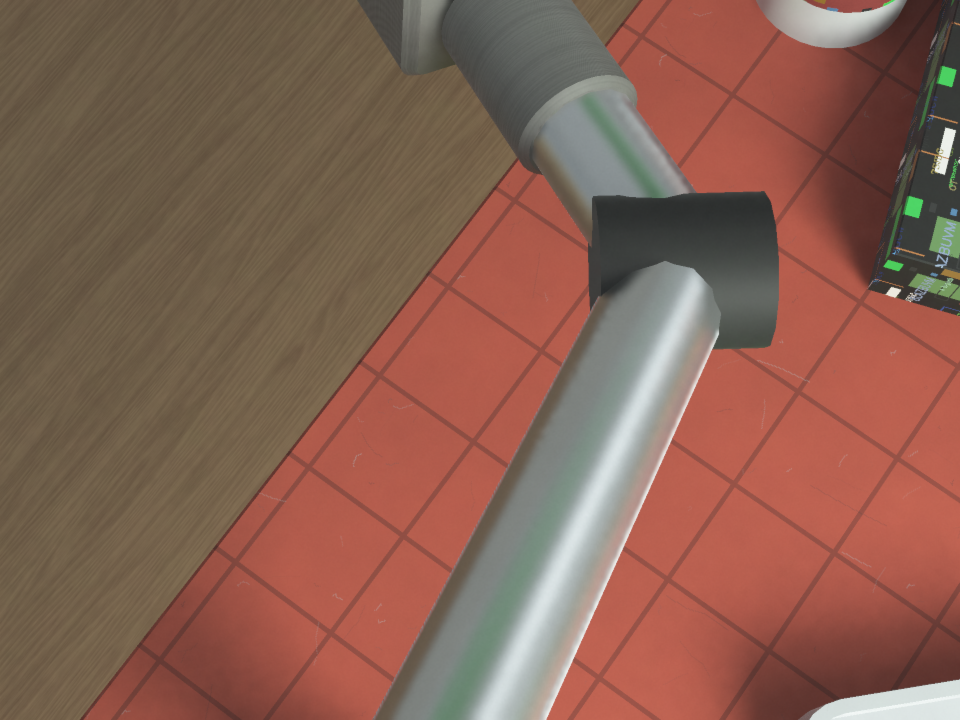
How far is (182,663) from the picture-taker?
80.2 centimetres

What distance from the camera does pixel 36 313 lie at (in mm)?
1660

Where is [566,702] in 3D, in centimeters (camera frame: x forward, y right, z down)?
(79.7, 4.2, 16.6)

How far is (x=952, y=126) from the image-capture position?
0.822m

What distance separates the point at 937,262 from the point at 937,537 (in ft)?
0.452

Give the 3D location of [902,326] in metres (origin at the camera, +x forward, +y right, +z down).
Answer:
(0.851, 0.219, -0.017)

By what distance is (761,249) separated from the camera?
1.772 ft

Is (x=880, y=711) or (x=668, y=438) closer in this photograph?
(x=668, y=438)

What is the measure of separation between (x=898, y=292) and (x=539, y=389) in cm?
19.2

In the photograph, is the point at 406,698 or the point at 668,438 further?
the point at 668,438

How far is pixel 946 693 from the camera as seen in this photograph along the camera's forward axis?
75.9 cm

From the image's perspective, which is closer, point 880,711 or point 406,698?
point 406,698

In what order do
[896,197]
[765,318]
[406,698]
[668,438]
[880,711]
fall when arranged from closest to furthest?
[406,698] → [668,438] → [765,318] → [880,711] → [896,197]

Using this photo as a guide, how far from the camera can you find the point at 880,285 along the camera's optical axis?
84.6 cm

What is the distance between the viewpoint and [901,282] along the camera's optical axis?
834 millimetres

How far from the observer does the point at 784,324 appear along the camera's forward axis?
33.52 inches

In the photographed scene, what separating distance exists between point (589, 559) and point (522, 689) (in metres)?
0.048

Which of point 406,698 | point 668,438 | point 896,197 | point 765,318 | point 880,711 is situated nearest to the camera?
point 406,698

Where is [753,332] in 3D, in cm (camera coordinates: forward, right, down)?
(55.0, 9.2, -0.9)

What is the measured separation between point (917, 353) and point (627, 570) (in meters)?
0.190

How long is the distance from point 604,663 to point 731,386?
15.6 cm

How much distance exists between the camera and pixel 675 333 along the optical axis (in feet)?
1.710

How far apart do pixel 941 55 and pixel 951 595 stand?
275 millimetres
